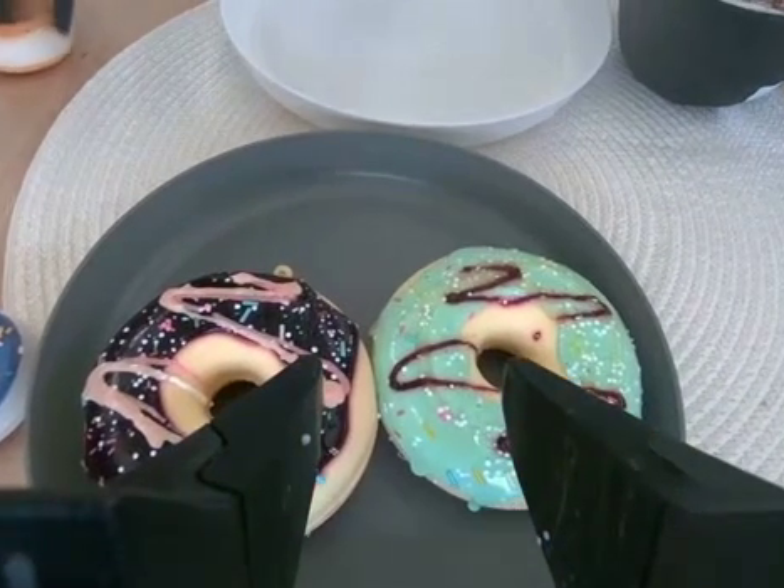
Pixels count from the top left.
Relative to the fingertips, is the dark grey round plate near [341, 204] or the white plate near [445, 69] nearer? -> dark grey round plate
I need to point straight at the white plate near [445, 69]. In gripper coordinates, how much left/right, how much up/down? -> right: 3.1 cm and up: 6.9 cm
